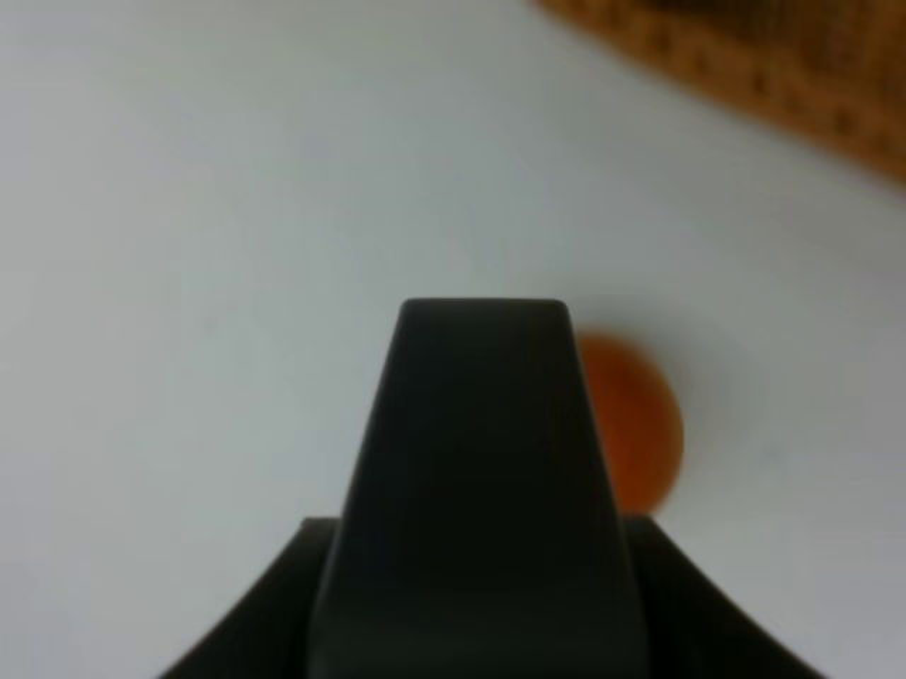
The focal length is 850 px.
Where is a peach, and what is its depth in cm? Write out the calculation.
Pixel: (640, 432)
Endpoints: (618, 337), (659, 503)
Size in the image = √((659 - 618)² + (503 - 337)²) = 171 px
Real size ≈ 5.9 cm
Depth = focal length · real size / size in the image = 850 · 5.9 / 171 = 29.3 cm
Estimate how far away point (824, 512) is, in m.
0.324
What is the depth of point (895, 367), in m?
0.318
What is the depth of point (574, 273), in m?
0.323
